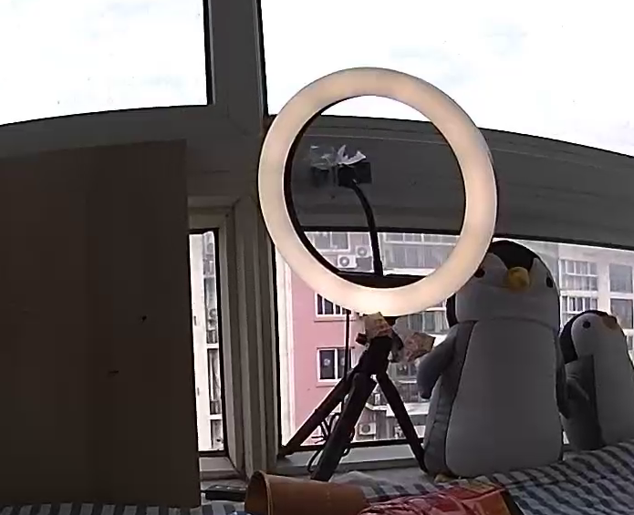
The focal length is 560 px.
- closer one (the point at (71, 514), the point at (454, 421)): the point at (71, 514)
- the point at (509, 15) camera range: 84cm
- line length the point at (393, 383) to the point at (154, 47): 52cm
- the point at (154, 47) distance to camera: 70cm
- the point at (393, 383) distance to camera: 62cm
